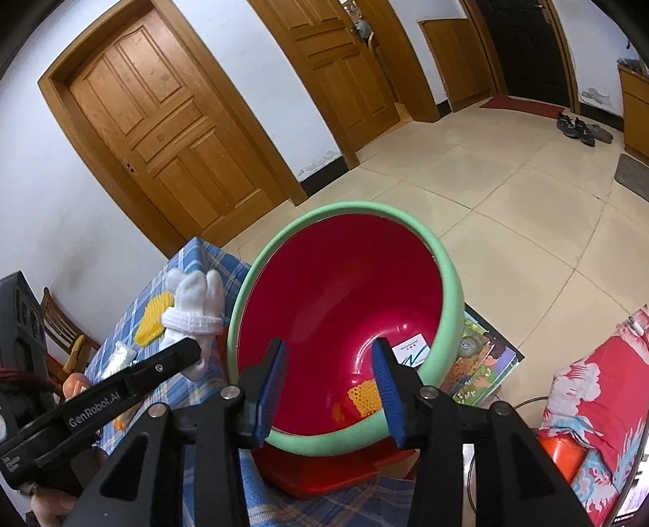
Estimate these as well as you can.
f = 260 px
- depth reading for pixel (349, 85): 1.665 m.
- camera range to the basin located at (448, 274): 0.168 m.
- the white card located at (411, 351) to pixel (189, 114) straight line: 1.747 m.
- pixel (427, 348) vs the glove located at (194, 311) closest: The glove located at (194, 311).
